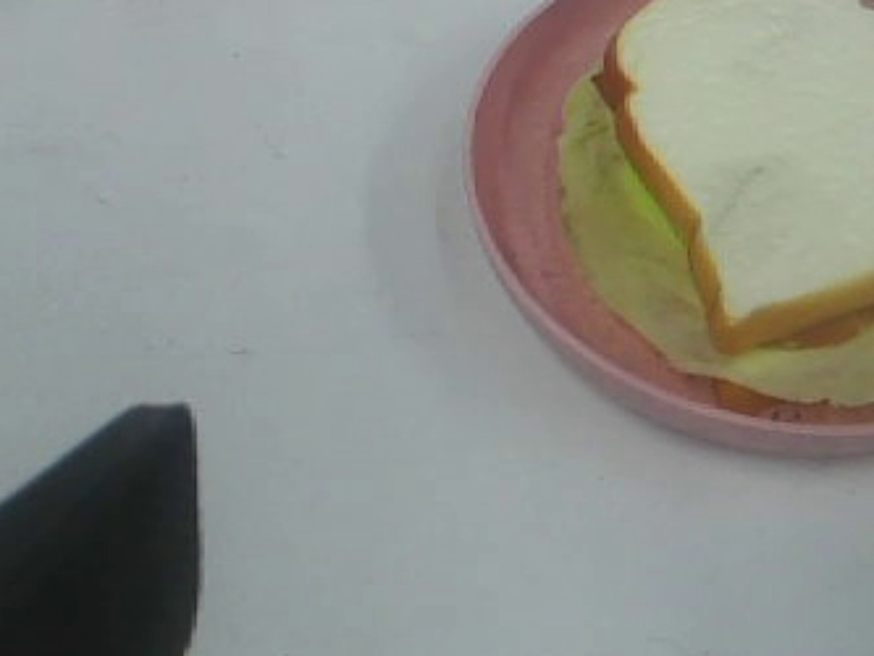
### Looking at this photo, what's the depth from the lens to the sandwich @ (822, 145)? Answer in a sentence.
The depth of the sandwich @ (822, 145) is 16.1 inches.

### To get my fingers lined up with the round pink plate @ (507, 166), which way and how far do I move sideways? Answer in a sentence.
The side-to-side move that centers the gripper on the round pink plate @ (507, 166) is 0.7 inches left.

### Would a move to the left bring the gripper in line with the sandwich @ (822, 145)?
No.

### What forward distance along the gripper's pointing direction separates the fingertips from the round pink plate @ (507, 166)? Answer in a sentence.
In the pointing direction, the distance still to close between the jaws and the round pink plate @ (507, 166) is 12.5 inches.

